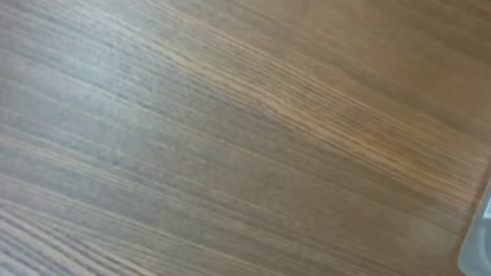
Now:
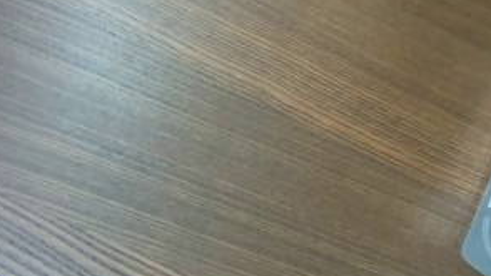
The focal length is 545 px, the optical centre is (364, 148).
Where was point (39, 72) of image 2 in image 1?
[36, 83]
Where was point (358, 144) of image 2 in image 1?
[354, 154]
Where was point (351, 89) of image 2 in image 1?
[347, 99]
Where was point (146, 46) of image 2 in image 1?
[143, 56]
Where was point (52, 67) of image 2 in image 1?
[49, 78]
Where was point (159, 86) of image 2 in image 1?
[156, 96]
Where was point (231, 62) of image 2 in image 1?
[227, 73]
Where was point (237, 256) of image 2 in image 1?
[234, 266]
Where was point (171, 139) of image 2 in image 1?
[167, 150]
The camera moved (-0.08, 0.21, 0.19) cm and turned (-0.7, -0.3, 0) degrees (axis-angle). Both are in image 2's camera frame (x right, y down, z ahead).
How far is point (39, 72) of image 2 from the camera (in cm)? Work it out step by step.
Match in image 1: (36, 83)
Lens distortion: small
Corrected for the turn = (36, 83) rotated by (0.7, 0.3, 0) degrees = (39, 76)
Shift in y = 76 - 72 = 4 px, too small to triangulate
Estimated depth ≈ 33.3 cm
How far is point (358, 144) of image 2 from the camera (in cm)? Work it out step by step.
Match in image 1: (354, 154)
Lens distortion: small
Corrected for the turn = (354, 154) rotated by (0.7, 0.3, 0) degrees = (357, 147)
Shift in y = 147 - 144 = 3 px, too small to triangulate
Estimated depth ≈ 36.1 cm
